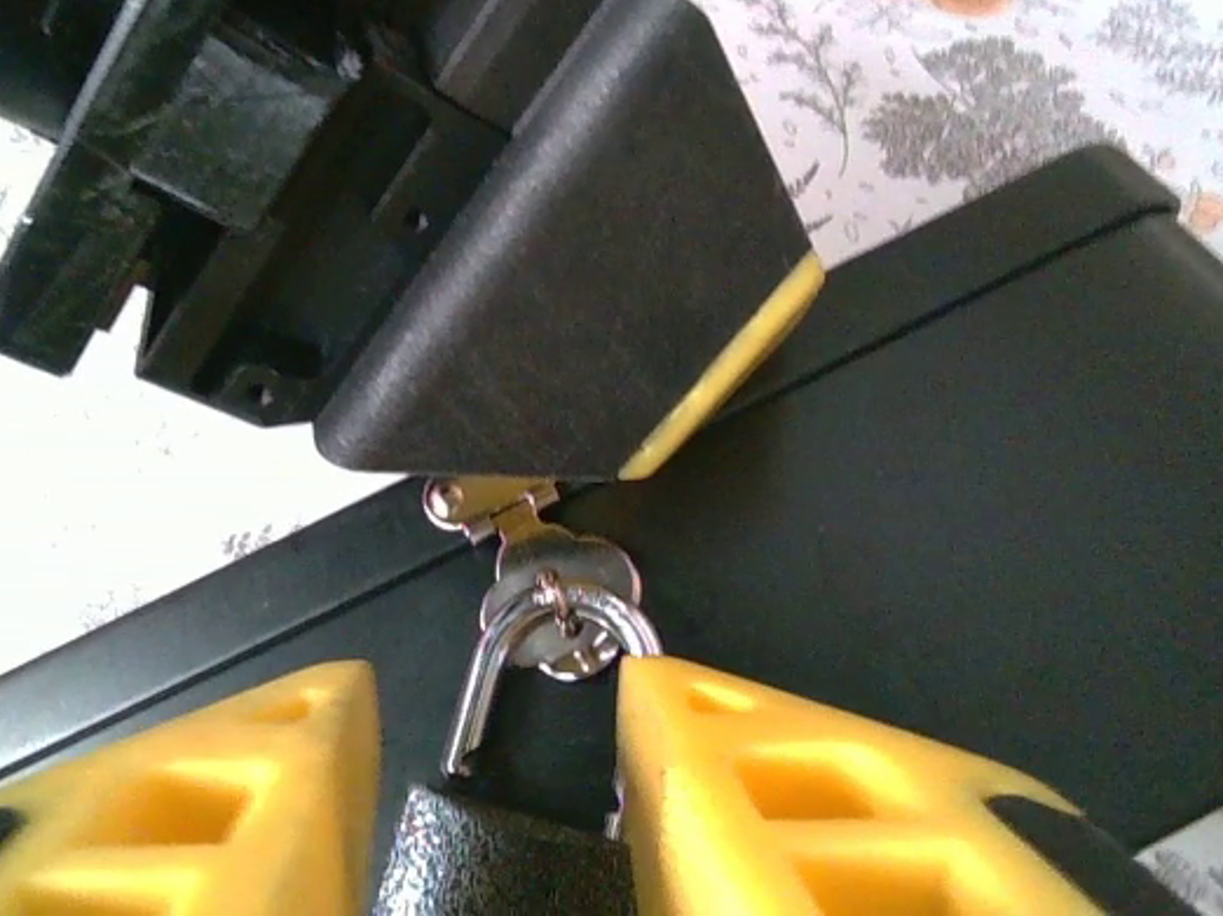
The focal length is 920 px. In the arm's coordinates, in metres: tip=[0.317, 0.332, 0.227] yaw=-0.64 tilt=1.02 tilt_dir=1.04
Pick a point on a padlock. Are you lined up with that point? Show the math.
Padlock: pixel (467, 858)
Where the gripper would land if lowered straight down: (544, 757)
Offset right in the picture ≈ -0.008 m
Offset up in the picture ≈ -0.013 m
Picture right, in the arm's axes = (cos(yaw), sin(yaw)) = (cos(-0.64), sin(-0.64)) = (0.802, -0.597)
Picture up, in the arm's axes = (-sin(yaw), cos(yaw)) = (0.597, 0.802)
Move = offset right * picture right + offset up * picture up = -0.008 * (0.802, -0.597) + (-0.013) * (0.597, 0.802) = (-0.014, -0.006) m
Target = tip + move = (0.317, 0.332) + (-0.014, -0.006) = (0.303, 0.326) m
Distance to move = sqrt((-0.014)^2 + (-0.006)^2) = 0.015 m
Lined up (within 0.02 m)? 0.015 < 0.02, so yes
